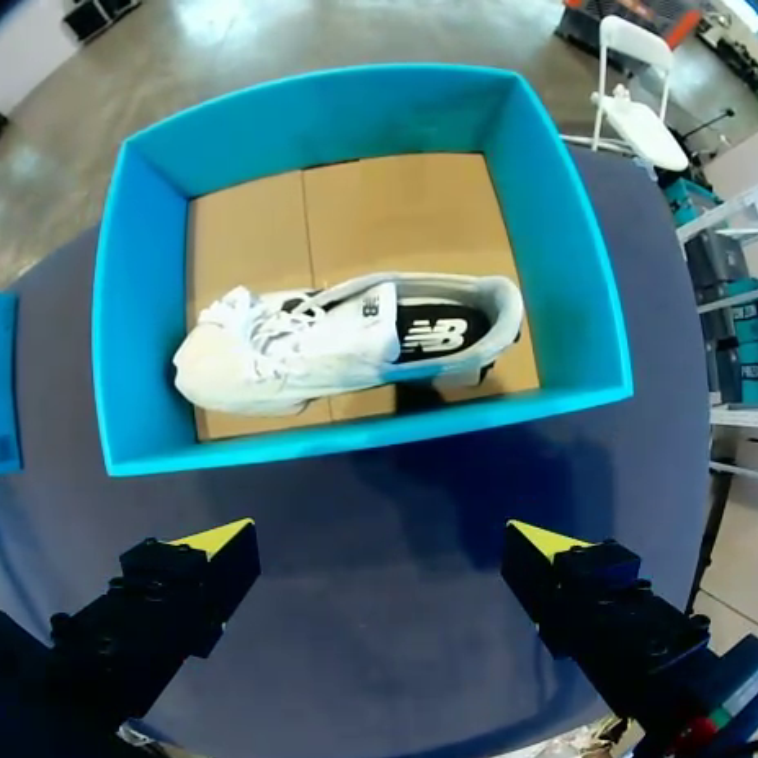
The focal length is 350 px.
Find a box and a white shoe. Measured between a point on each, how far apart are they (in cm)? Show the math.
Box: pixel (343, 115), depth ≈ 24.0 cm
White shoe: pixel (263, 355), depth ≈ 23.8 cm
Difference in the image plane ≈ 24.2 cm
Depth difference = 24.0 - 23.8 = 0.2 cm
Total distance = √(difference in the image plane² + depth difference²) = √(24.2² + 0.2²) = 24.2 cm
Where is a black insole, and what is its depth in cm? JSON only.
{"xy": [433, 330], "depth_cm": 28.0}
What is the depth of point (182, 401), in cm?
30.2
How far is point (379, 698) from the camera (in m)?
0.332
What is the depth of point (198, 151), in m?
0.237
